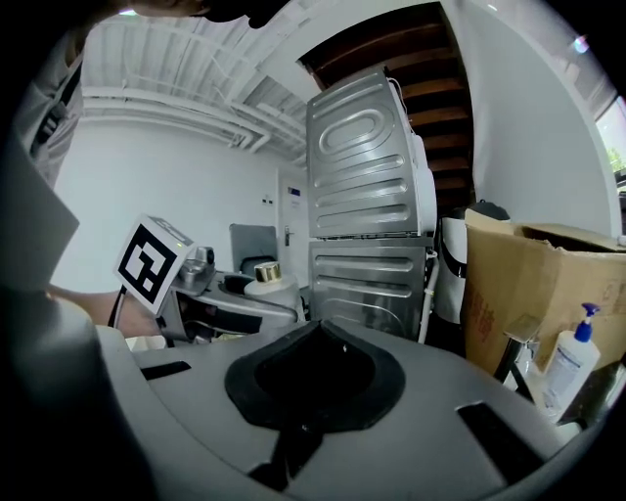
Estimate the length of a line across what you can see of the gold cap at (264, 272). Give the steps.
Physical size ≈ 3.0 cm
Opposite edges: (255, 274), (280, 270)
Size in the image = √((280 - 255)² + (274 - 270)²) = 25 px
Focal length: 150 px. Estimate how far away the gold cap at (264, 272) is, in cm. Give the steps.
Distance = focal length × physical size / size in the image = 150 × 3.0 / 25 = 18.0 cm
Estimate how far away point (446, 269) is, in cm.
85.6
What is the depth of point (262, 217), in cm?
202.4
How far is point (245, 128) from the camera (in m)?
1.403
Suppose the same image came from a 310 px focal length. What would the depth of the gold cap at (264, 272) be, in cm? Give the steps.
Distance = focal length × physical size / size in the image = 310 × 3.0 / 25 = 37.2 cm
